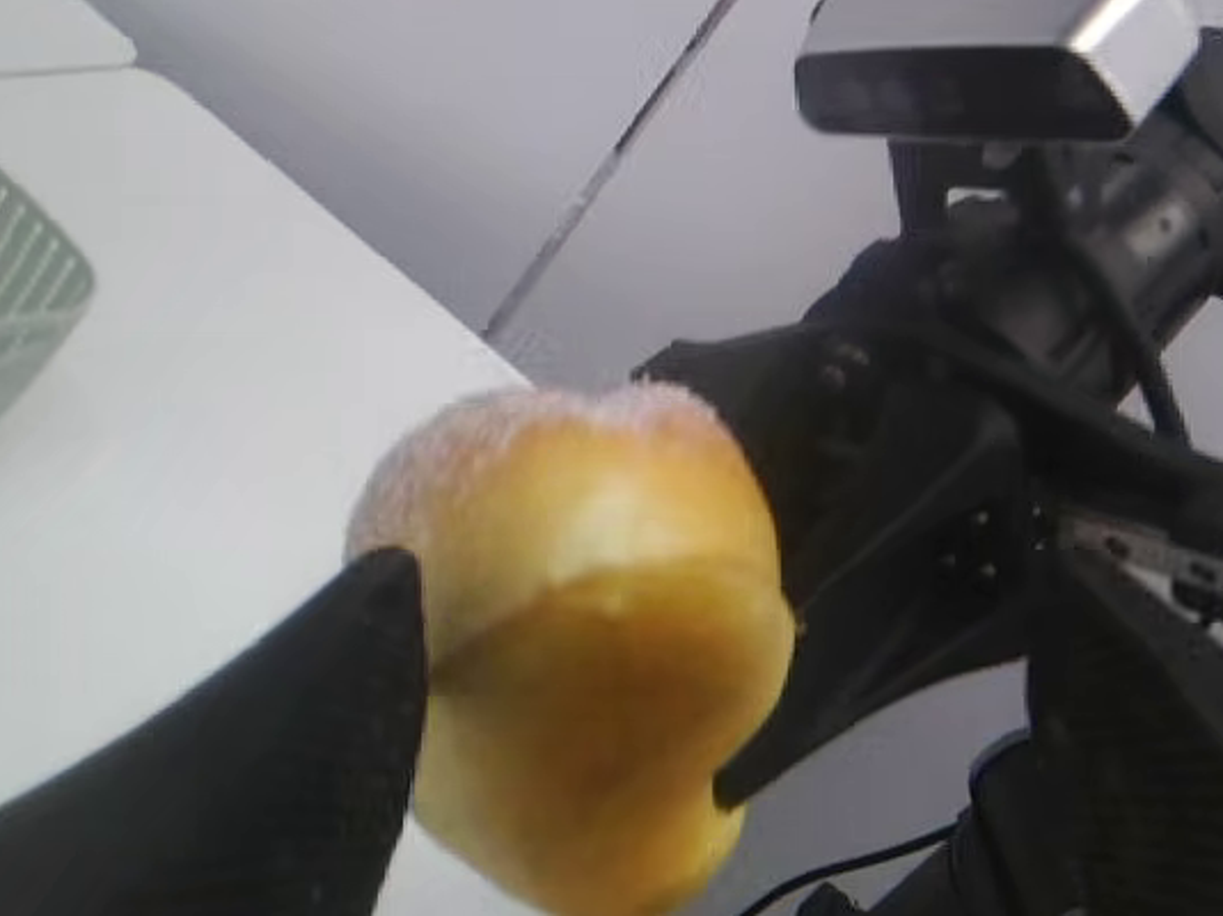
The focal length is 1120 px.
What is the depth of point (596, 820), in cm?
12.9
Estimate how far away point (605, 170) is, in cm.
91.2
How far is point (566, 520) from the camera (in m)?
0.112
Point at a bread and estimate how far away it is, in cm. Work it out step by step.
Pixel: (582, 644)
Edges: (430, 692), (786, 599)
Size in the image = sqrt((786 - 430)^2 + (692 - 599)^2) = 368 px
Actual size ≈ 3.9 cm
Depth = focal length * actual size / size in the image = 1120 * 3.9 / 368 = 11.9 cm
